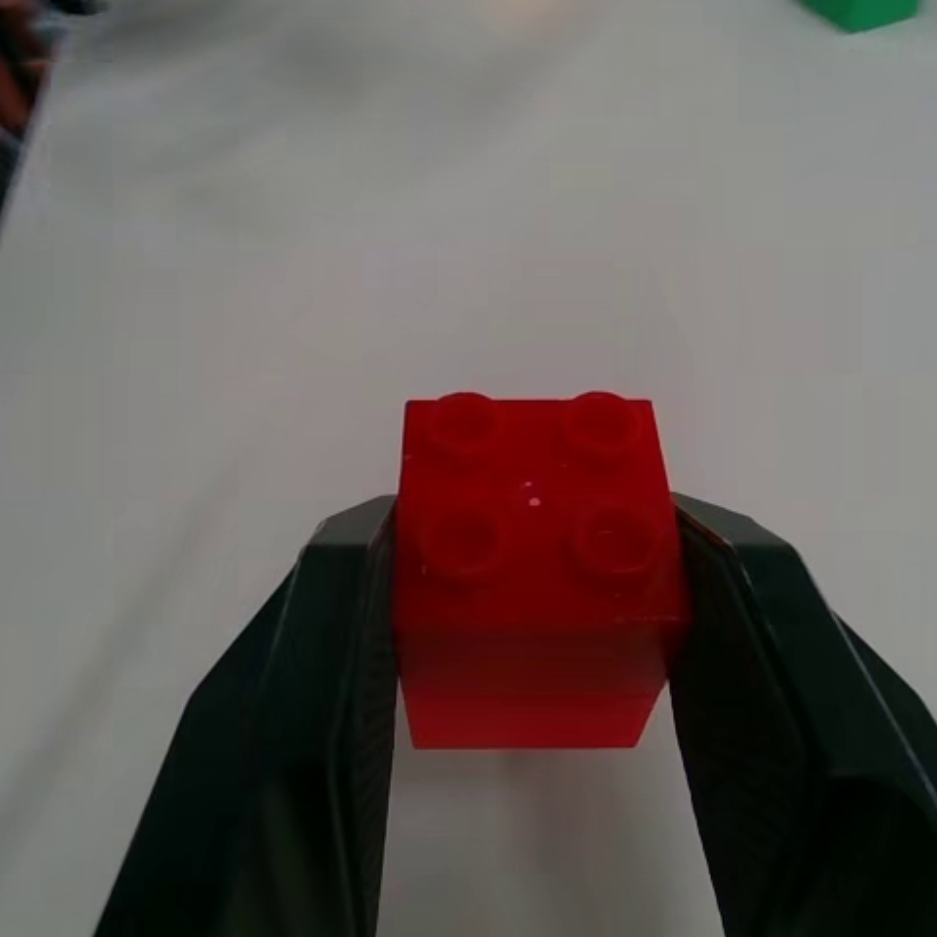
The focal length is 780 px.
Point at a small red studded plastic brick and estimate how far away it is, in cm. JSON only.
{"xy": [531, 567], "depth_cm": 8.1}
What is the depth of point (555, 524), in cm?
8.4
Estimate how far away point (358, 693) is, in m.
0.062
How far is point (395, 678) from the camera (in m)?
0.082
